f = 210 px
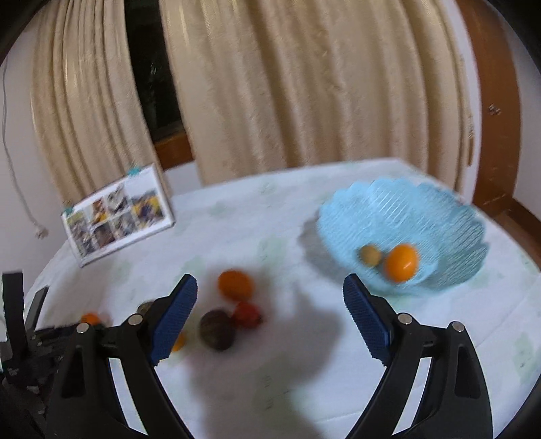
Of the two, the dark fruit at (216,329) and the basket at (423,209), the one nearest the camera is the dark fruit.
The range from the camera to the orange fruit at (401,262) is 17.7 cm.
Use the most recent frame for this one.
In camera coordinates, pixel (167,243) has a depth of 36.3 cm.
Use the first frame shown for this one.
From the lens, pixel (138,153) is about 60.0 cm away.
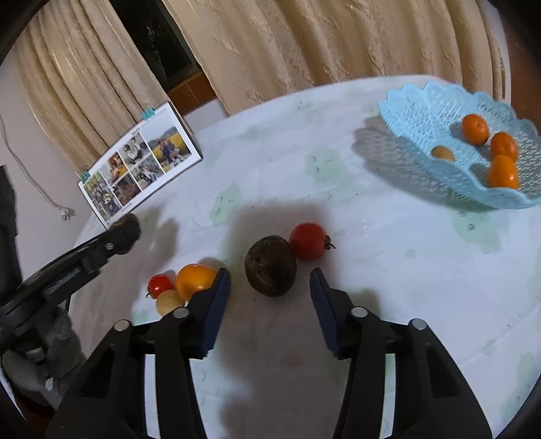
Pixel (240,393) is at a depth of 10.4 cm.
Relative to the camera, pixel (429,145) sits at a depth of 16.9 cm.
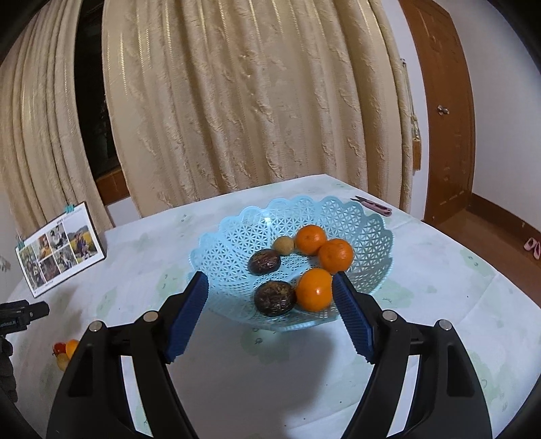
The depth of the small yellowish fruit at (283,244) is 26.2 cm.
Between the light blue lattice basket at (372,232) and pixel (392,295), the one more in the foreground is pixel (392,295).
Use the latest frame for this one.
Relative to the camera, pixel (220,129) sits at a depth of 57.0 cm.
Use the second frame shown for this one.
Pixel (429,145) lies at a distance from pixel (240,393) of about 29.2 cm.
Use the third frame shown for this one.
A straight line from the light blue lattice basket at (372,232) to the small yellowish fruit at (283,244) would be 11.1 cm long.
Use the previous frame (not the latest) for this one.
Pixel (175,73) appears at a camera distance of 65.4 cm.
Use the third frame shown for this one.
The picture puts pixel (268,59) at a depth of 59.2 cm.
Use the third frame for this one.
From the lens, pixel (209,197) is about 76.3 cm away.
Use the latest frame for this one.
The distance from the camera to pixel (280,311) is 17.4 cm.
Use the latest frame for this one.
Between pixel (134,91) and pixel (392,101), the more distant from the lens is pixel (392,101).
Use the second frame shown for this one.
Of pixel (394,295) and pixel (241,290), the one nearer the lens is pixel (394,295).
